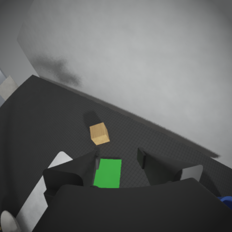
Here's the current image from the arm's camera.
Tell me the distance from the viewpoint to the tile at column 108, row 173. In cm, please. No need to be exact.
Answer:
~27 cm
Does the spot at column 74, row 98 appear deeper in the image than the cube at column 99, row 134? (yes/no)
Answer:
Yes
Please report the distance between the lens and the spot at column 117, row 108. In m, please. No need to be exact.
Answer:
~0.50 m
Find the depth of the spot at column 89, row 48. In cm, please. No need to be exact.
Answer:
~31 cm
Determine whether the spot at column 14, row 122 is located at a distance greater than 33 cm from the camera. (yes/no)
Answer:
Yes
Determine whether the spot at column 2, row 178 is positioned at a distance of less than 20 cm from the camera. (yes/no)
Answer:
No
